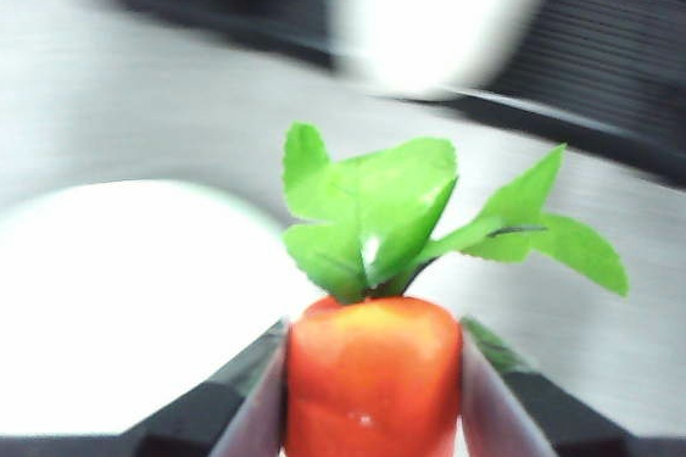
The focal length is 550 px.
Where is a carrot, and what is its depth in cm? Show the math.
Position in the image: (372, 363)
Opposite edges: (287, 406), (457, 411)
Apparent span = sqrt((457 - 287)^2 + (411 - 406)^2) = 170 px
Actual span ≈ 3.5 cm
Distance from the camera = focal length * actual span / apparent span = 550 * 3.5 / 170 = 11.3 cm
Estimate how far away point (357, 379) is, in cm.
10.6
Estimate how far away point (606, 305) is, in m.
0.233
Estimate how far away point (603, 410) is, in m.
0.223
